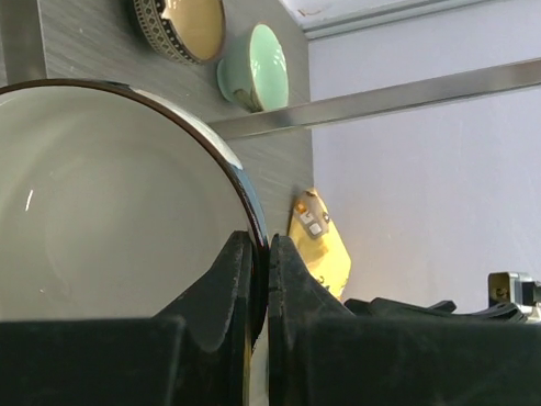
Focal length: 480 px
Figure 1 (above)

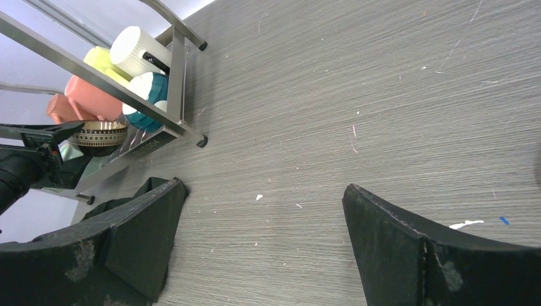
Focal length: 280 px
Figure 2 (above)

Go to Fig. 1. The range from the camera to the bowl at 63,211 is 17.1 cm.
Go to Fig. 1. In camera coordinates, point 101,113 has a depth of 15.2 cm.
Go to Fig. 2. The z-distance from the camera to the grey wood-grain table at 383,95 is 33.2 cm.
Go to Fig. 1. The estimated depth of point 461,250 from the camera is 80.7 cm.
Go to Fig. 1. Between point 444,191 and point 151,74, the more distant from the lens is point 444,191.
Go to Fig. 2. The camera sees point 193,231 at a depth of 43.0 cm.
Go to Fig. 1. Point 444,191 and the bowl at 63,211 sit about 75.9 cm from each other.
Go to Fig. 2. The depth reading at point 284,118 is 40.9 cm.
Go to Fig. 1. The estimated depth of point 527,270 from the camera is 76.4 cm.
